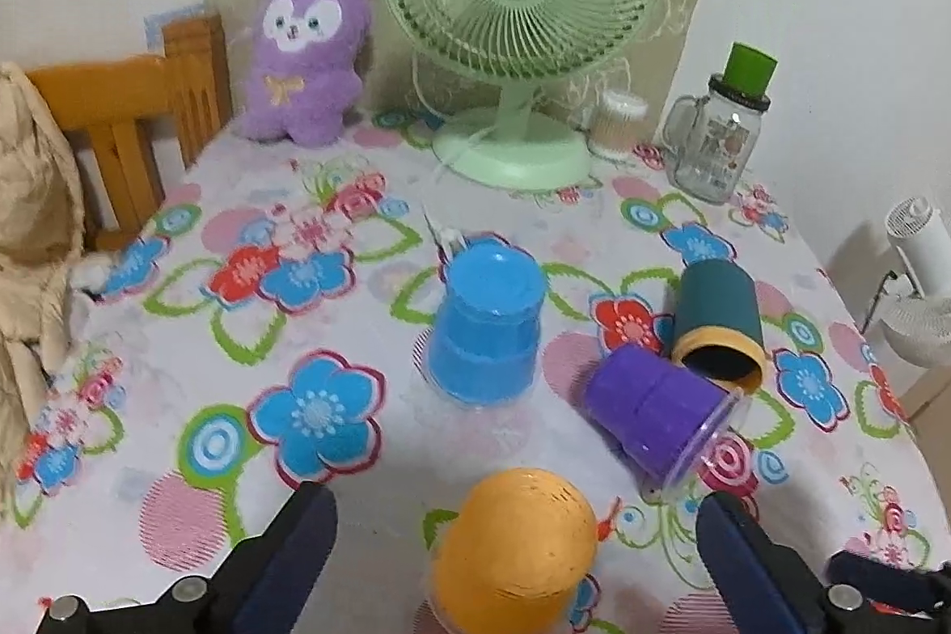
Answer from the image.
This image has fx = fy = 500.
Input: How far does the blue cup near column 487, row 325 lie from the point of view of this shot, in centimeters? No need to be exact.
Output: The depth is 25 cm.
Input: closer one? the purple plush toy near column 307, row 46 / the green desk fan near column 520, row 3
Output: The green desk fan is nearer.
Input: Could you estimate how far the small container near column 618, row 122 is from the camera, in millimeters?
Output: I'd say 518 mm.
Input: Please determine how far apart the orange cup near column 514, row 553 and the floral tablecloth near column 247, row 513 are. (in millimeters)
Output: About 160 mm, straight-line.
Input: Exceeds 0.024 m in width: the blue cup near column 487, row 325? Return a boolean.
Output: true
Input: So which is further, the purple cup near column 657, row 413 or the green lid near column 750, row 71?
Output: I'd go with the green lid.
